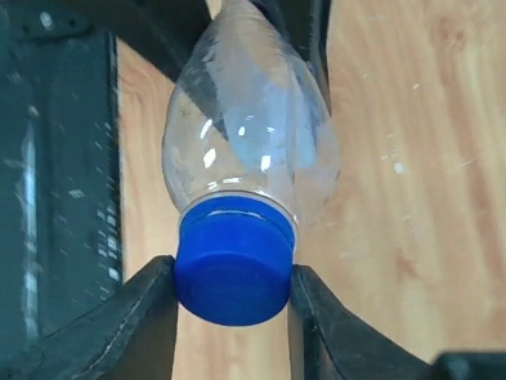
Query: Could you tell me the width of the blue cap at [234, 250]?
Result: 2.8 centimeters
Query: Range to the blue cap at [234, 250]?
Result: 12.9 centimeters
